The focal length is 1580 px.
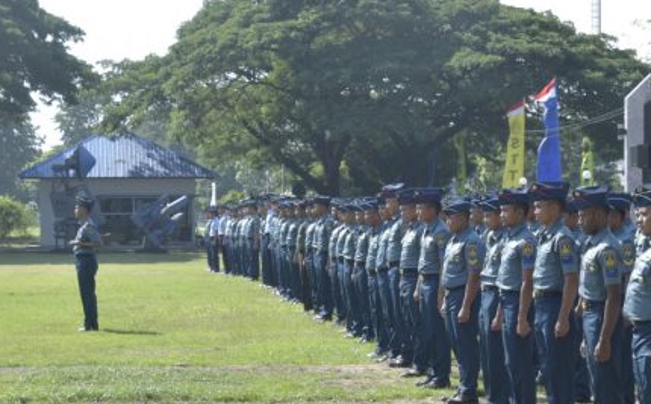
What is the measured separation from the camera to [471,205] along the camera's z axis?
48.6ft

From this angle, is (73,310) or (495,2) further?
(495,2)

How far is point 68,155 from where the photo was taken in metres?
63.5

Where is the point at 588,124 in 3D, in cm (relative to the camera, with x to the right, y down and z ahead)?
(849, -250, 5116)

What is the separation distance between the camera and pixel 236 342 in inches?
794

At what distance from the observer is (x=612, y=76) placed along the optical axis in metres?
50.8

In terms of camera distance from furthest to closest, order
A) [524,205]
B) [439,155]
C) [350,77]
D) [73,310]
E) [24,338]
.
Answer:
[439,155], [350,77], [73,310], [24,338], [524,205]

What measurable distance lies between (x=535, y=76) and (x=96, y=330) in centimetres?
3073

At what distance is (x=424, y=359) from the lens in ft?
52.3

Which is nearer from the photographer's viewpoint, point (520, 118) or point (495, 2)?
point (520, 118)

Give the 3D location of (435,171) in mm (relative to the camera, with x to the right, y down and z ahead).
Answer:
(4024, -1110, 58058)

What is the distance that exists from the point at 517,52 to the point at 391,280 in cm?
3379

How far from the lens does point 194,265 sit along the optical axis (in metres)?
46.6

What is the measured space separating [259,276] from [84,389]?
21459 millimetres

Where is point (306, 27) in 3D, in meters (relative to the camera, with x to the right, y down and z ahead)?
(-0.60, -5.56, 50.73)

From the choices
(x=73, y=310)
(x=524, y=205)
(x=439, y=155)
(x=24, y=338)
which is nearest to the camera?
(x=524, y=205)

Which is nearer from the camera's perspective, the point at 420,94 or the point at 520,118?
the point at 520,118

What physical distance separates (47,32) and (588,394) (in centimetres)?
4628

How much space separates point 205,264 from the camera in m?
48.0

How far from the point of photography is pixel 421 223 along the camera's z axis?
15790 millimetres

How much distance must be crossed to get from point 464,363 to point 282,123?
142 feet

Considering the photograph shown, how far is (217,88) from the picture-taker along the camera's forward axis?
54.5 m

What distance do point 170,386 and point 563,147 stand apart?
5959 cm
